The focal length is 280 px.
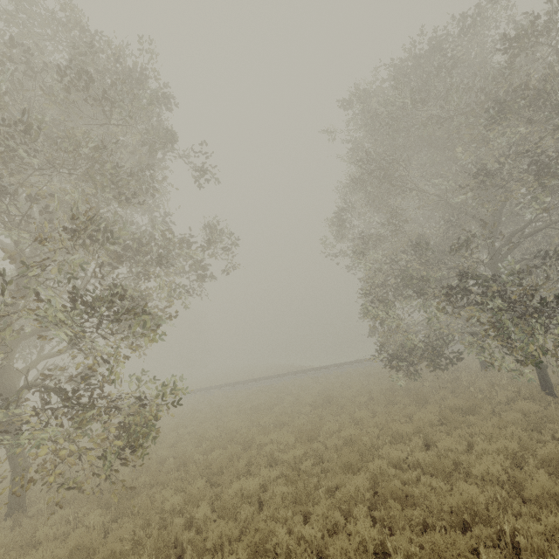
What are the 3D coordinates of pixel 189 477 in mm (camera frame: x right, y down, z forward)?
(-2716, 5945, 8398)

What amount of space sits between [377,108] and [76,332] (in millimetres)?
13407

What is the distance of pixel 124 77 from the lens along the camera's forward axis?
28.0 feet

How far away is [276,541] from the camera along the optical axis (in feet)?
16.8

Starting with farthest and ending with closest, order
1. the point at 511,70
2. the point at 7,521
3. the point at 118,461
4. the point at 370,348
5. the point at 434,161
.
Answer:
1. the point at 370,348
2. the point at 434,161
3. the point at 118,461
4. the point at 511,70
5. the point at 7,521

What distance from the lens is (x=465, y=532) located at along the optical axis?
17.0ft

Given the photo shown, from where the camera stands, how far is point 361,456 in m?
7.99

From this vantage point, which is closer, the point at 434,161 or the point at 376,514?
the point at 376,514

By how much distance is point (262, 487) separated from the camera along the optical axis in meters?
7.89

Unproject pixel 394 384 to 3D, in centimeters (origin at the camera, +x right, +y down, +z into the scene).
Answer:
(652, 598, 1588)

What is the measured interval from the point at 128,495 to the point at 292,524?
5.52m

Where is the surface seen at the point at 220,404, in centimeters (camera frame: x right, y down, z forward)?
(-387, 823, 1836)

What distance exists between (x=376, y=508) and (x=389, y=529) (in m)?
0.74

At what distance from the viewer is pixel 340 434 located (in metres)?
10.1

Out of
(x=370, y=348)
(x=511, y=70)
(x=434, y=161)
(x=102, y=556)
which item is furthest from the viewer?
(x=370, y=348)

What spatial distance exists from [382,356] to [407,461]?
18.8ft

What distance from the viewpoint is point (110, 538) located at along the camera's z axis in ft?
19.7

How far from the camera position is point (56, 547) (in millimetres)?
6219

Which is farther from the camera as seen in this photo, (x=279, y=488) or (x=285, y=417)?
(x=285, y=417)

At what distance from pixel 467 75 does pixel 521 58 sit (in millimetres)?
1743

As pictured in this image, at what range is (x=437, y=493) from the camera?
5848 millimetres

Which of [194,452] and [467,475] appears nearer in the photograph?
[467,475]
